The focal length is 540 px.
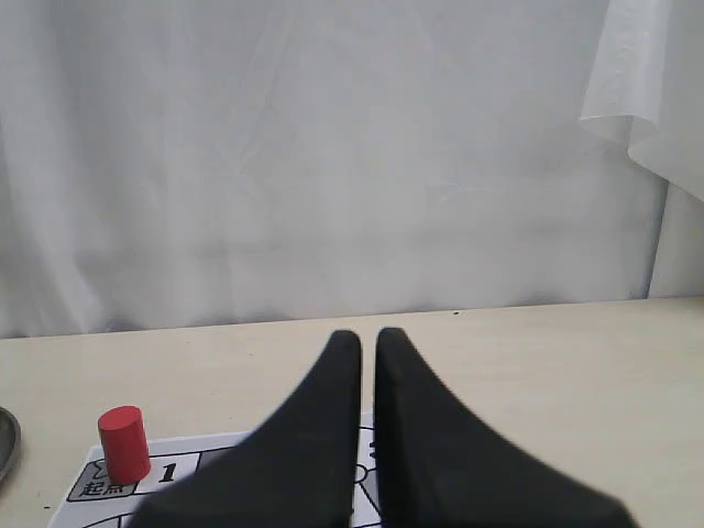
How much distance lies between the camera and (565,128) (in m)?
0.668

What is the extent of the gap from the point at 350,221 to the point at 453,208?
13.4 centimetres

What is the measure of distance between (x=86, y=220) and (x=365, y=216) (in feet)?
1.155

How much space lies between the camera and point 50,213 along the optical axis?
68.3 centimetres

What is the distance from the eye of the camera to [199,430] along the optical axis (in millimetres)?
524

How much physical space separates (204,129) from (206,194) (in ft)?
0.265

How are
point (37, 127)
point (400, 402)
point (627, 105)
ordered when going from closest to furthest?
point (400, 402) < point (627, 105) < point (37, 127)

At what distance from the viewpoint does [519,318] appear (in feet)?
2.358

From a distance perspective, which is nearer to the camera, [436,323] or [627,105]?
[627,105]

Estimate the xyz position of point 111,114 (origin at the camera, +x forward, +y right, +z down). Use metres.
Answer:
(0.643, -0.282, -0.147)

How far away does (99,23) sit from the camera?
1.995ft

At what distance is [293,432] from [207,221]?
645 millimetres

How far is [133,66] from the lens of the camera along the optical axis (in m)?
0.625

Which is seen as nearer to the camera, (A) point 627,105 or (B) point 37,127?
(A) point 627,105

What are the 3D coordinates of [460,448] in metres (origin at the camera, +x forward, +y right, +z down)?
(0.070, 0.014, 0.027)

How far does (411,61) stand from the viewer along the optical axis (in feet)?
2.080

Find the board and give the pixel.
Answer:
(196, 464)

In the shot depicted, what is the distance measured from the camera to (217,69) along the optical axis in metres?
0.629
